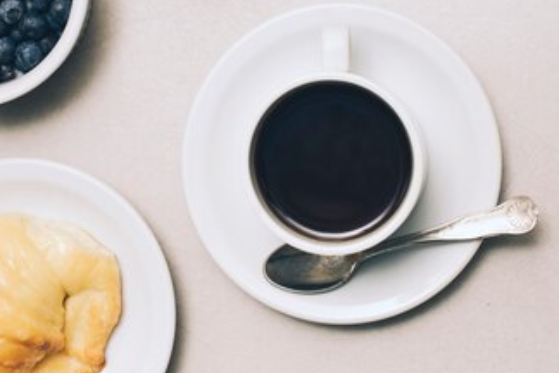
What is the depth value of the white plate near (383,66) in m? Format: JSON -> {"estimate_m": 0.701}
Distance from the silver teaspoon near (344,268) to the white coffee cup near (392,114) in m? Format: JSON -> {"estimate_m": 0.080}
what depth is the silver teaspoon at
I need it in m. Format: JSON -> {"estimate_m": 0.696}
Measure the white plate near (383,66) to pixel (57,285), straight line. I need it in m. Format: JSON -> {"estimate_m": 0.189}
I need the actual distance from pixel (99,244) to pixel (119,354), not the on-screen one. I need it in m. Format: JSON -> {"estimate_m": 0.055}
i need the depth for the white coffee cup
I need it in m. Format: JSON -> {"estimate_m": 0.664}
Compute the depth of pixel (57,285) in camera coordinates. I need it in m. Format: JSON -> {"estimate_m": 0.722}
What depth would a depth sensor at the camera report for pixel (119,354) in m? Format: JSON -> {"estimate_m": 0.734}
